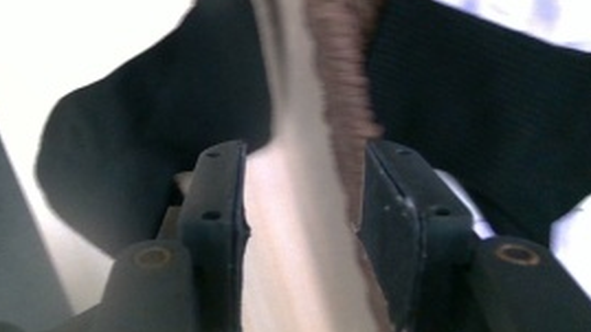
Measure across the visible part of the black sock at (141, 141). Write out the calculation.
Real size ≈ 14.8 cm
Opposite edges: (60, 216), (258, 35)
Apparent size = √((258 − 60)² + (216 − 35)²) = 268 px
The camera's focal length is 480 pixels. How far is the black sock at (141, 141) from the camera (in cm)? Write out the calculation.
Distance from the camera = focal length × real size ÷ apparent size = 480 × 14.8 ÷ 268 = 26.5 cm
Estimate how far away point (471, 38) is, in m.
0.221
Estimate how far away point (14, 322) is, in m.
0.400
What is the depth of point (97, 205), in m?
0.257
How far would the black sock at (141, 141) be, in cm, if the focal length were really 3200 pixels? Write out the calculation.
Distance from the camera = focal length × real size ÷ apparent size = 3200 × 14.8 ÷ 268 = 176.7 cm
